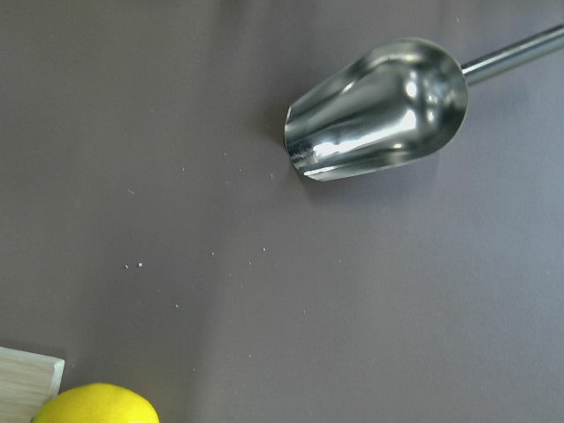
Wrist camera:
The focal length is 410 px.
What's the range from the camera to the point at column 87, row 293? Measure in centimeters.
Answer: Roughly 33.5 centimeters from the viewpoint.
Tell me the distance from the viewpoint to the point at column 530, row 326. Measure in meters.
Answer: Depth: 0.357 meters.
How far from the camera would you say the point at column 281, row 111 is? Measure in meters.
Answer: The camera is 0.360 meters from the point at column 281, row 111.
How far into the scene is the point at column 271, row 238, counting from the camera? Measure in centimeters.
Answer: I'd estimate 34.9 centimeters.
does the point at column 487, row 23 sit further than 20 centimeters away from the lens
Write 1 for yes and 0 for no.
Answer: 1
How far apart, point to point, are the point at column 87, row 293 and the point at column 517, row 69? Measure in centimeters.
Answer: About 42.8 centimeters.
